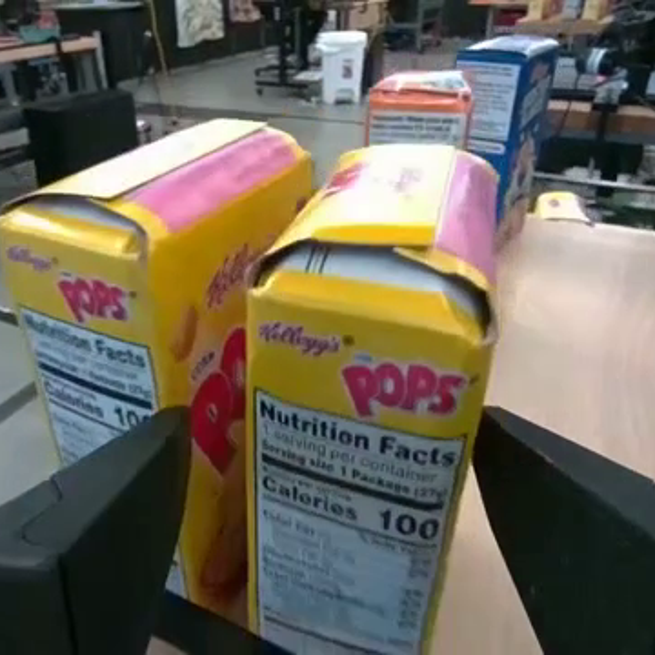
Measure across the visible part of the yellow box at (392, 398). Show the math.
Physical size: about 3.6 cm
Opposite edges: (250, 395), (483, 401)
Size in the image = sqrt((483 - 250)^2 + (401 - 395)^2) = 233 px
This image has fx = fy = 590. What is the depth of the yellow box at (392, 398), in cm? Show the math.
Depth = focal length * physical size / size in the image = 590 * 3.6 / 233 = 9.1 cm
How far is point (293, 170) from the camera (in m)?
0.145
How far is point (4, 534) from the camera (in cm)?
6.0
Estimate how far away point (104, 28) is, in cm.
369.8
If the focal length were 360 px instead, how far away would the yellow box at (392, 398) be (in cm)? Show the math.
Depth = focal length * physical size / size in the image = 360 * 3.6 / 233 = 5.6 cm
